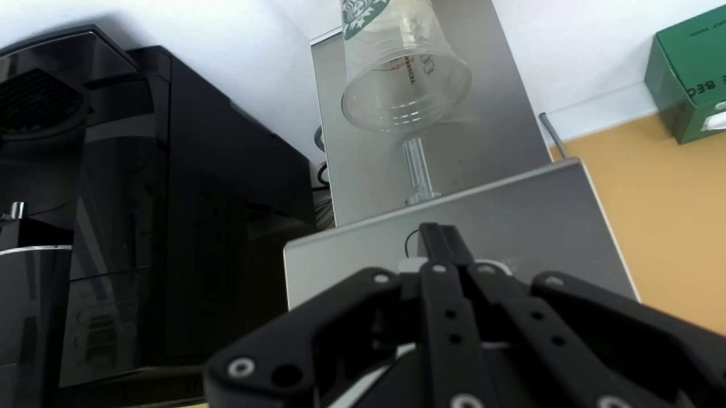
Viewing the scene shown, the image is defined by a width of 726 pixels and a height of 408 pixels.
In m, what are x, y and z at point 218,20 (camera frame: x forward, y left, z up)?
(0.411, 0.144, 0.184)

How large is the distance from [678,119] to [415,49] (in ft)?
1.562

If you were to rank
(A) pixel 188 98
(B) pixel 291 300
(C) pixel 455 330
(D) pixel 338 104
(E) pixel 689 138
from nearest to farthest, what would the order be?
(C) pixel 455 330, (B) pixel 291 300, (D) pixel 338 104, (A) pixel 188 98, (E) pixel 689 138

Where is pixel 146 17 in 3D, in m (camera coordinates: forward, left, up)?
(0.396, 0.208, 0.180)

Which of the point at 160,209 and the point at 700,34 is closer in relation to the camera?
the point at 160,209

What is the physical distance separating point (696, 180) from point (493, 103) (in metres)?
0.435

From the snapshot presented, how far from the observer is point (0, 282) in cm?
34.8

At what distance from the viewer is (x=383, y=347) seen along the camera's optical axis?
123mm

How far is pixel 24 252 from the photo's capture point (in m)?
0.359

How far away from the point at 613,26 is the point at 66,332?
2.138 feet

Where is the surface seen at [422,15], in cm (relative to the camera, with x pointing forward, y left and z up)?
(29.9, -4.1, 13.7)

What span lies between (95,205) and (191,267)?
0.315 ft

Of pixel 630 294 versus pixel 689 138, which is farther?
pixel 689 138

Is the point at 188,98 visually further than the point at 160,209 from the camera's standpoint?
Yes

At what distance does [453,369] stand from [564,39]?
55.4 centimetres

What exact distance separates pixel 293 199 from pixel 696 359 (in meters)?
0.545

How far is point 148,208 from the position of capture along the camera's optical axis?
1.190 feet

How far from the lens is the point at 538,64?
55.9 cm

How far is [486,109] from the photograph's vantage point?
34.1cm

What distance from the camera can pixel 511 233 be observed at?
0.706ft

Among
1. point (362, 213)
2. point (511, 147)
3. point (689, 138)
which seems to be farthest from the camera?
point (689, 138)

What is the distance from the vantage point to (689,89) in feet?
1.643

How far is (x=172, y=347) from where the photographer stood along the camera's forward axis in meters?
0.331
